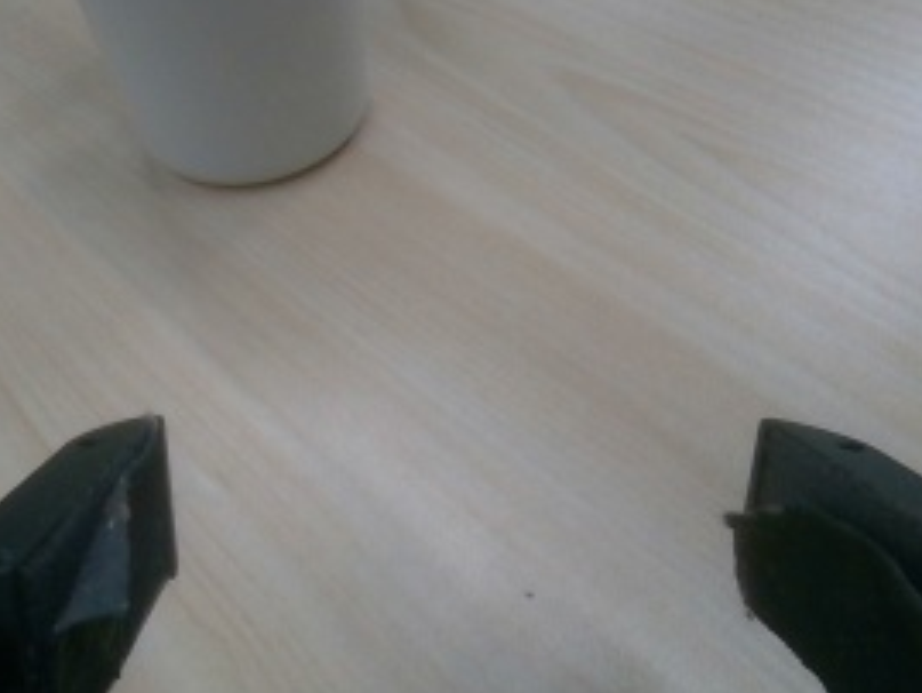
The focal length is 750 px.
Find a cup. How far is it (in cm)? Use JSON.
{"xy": [238, 66], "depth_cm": 17.8}
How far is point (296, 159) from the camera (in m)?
0.205
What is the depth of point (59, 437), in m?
0.168
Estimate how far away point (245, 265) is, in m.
0.192
